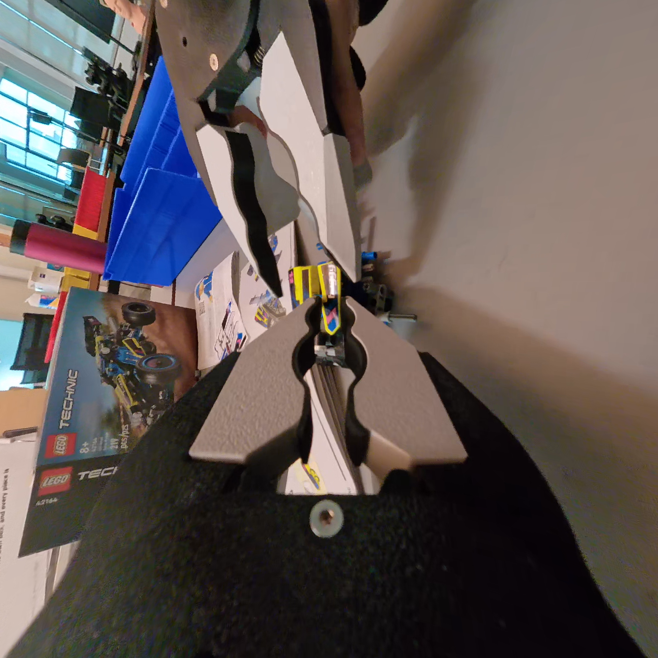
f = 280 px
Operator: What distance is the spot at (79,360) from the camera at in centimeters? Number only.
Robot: 29.6
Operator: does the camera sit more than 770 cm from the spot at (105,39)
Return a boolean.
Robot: false
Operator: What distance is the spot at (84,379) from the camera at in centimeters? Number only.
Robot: 29.3
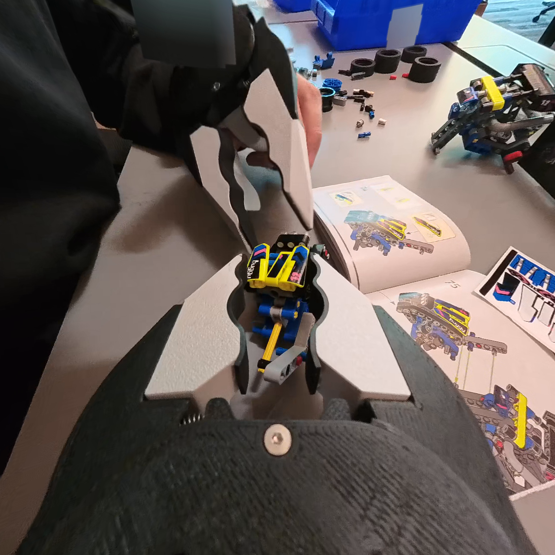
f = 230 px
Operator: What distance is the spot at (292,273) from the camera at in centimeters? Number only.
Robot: 13.8
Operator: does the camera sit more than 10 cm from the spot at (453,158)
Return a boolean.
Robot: true
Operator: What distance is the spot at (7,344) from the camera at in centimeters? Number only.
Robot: 16.0
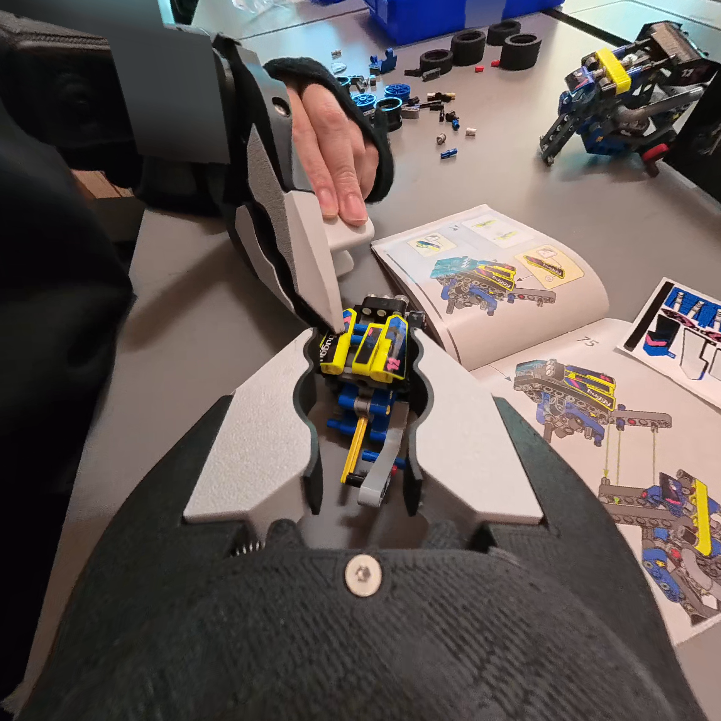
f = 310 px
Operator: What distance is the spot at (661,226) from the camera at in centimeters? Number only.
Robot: 22.2
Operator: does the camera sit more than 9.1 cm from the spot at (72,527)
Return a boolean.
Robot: true
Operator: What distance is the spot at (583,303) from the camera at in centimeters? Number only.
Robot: 18.2
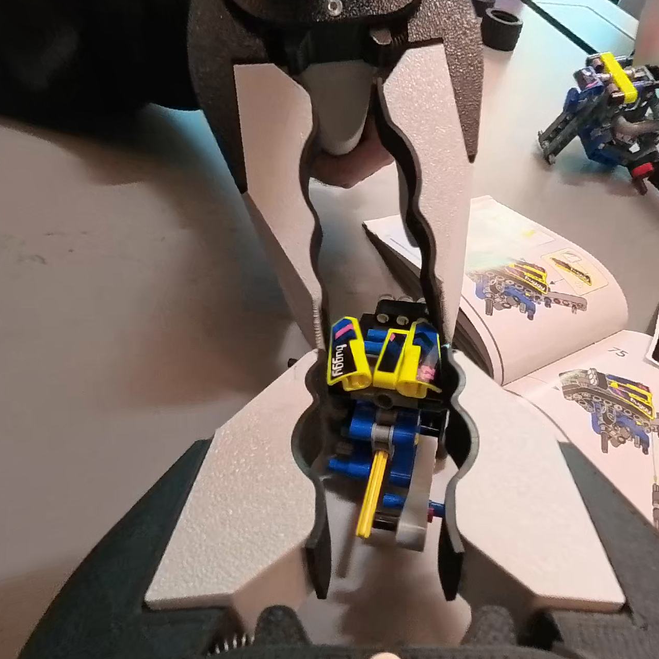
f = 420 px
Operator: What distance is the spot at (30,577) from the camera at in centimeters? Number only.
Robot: 14.2
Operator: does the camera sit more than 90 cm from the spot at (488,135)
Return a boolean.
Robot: false
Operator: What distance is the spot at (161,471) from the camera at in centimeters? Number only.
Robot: 16.7
